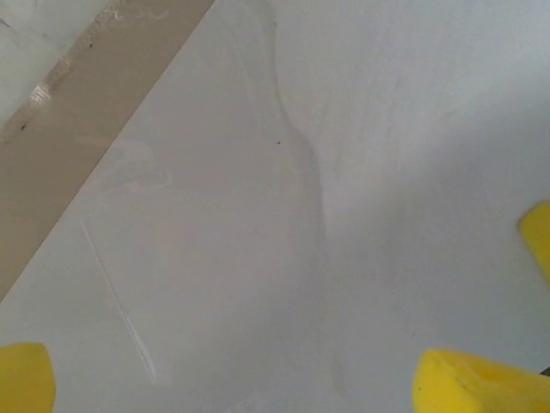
i need the depth for the thin white paper sheet at 327,176
Answer in a sentence.
=> Relative to the camera, the thin white paper sheet at 327,176 sits at a depth of 18.9 cm.
Depth estimate for the spot at pixel 310,11, please. Answer in a sentence.
=> The distance between the lens and the spot at pixel 310,11 is 17.8 cm.
How far off is the spot at pixel 247,328 from whoever took this picture? Answer in a sentence.
=> In this image, the depth of the spot at pixel 247,328 is roughly 17.9 cm.
Which is more close to camera, the spot at pixel 164,146 or the spot at pixel 306,121? Answer in a sentence.
=> Looking at the spot at pixel 164,146 and the spot at pixel 306,121, the camera sits closer to the spot at pixel 164,146.
